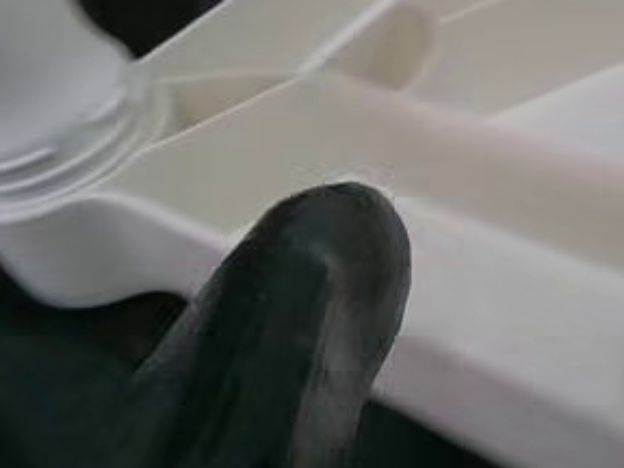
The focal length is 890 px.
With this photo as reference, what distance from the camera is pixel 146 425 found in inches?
2.55

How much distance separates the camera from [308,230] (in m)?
0.083

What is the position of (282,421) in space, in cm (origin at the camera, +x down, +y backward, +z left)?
(1.3, -6.4, 0.2)

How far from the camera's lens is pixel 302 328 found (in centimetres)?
7.0

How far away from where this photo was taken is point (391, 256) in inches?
3.73

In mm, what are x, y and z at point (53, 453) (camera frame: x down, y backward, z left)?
(44, -193, 51)

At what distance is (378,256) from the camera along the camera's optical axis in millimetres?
90

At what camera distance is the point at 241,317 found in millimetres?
70

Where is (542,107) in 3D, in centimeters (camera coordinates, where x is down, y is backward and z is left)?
(-2.9, -19.6, -5.3)

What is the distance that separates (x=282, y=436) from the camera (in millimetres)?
64

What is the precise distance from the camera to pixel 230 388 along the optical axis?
65mm

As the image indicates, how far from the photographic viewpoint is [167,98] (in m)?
0.215
